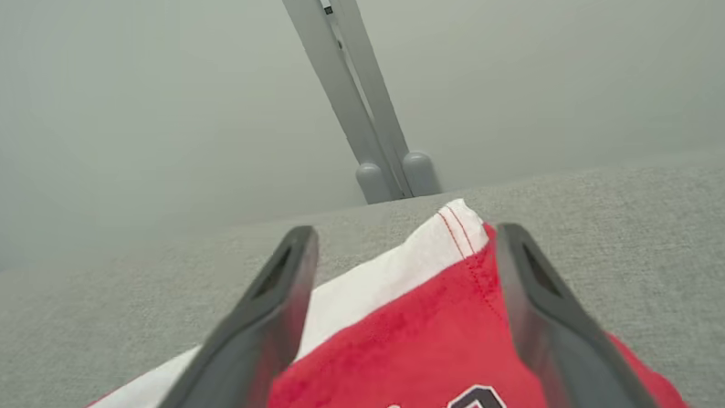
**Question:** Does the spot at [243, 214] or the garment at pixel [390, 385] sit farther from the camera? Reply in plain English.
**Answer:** I'd go with the spot at [243, 214].

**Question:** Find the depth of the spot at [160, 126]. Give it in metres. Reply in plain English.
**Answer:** I'd estimate 0.669 m.

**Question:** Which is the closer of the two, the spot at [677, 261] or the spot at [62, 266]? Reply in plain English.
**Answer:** Looks like the spot at [677, 261].

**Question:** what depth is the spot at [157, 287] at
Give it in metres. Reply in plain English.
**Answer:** About 0.321 m.

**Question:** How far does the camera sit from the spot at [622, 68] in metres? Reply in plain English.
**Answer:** It's roughly 0.472 m from the lens.

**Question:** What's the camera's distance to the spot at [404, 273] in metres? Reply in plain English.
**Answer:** Around 0.202 m.

